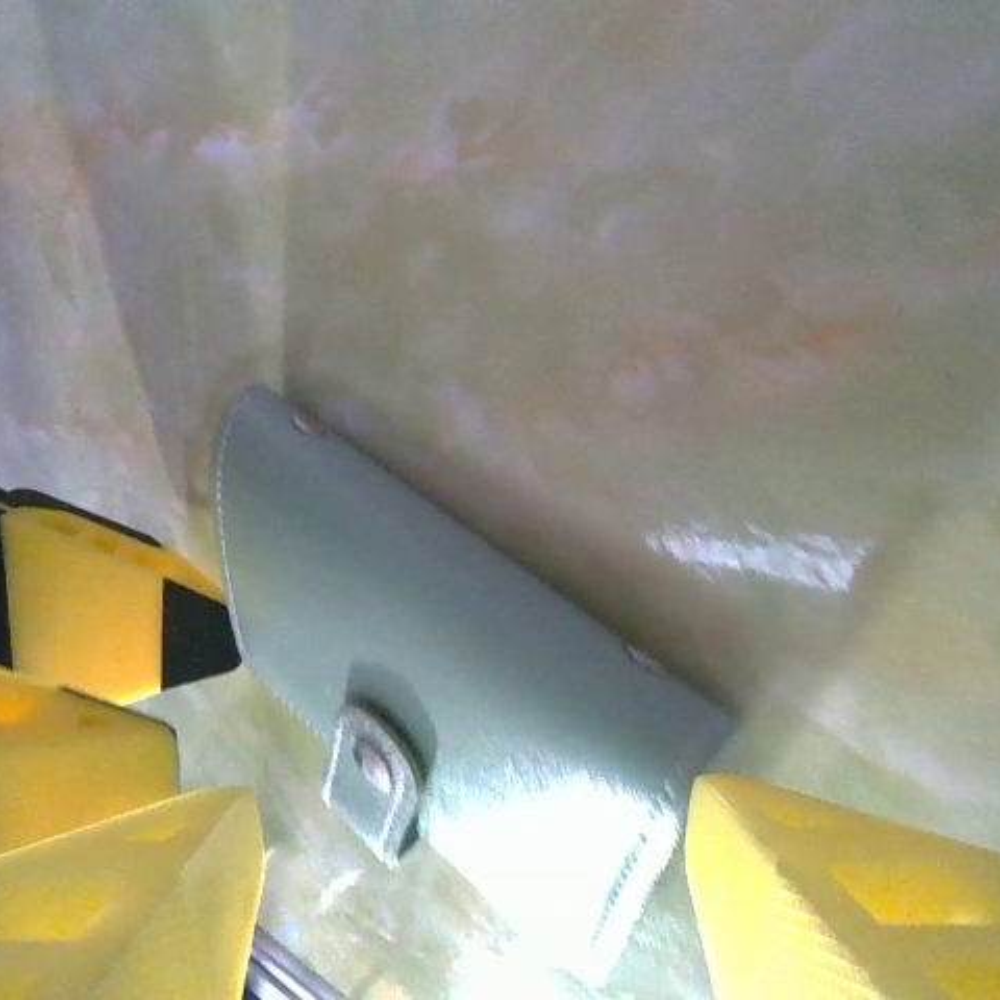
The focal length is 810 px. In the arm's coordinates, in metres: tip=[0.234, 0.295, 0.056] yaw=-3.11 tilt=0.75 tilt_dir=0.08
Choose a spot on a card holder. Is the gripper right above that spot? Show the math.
Card holder: at (476, 648)
Where the gripper would land: (619, 688)
Error right in the picture ≈ -0.021 m
Error up in the picture ≈ 0.000 m
Picture right, in the arm's axes = (cos(yaw), sin(yaw)) = (cos(-3.11), sin(-3.11)) = (-1.000, -0.032)
Picture up, in the arm's axes = (-sin(yaw), cos(yaw)) = (0.032, -1.000)
Move = error right · picture right + error up · picture up = -0.021 · (-1.000, -0.032) + 0.000 · (0.032, -1.000) = (0.021, 0.001) m
New position = tip + move = (0.234, 0.295) + (0.021, 0.001) = (0.255, 0.296) m
Length of the move = √(0.021² + 0.001²) = 0.021 m
Lined up (within 0.02 m)? 0.021 ≥ 0.02, so no
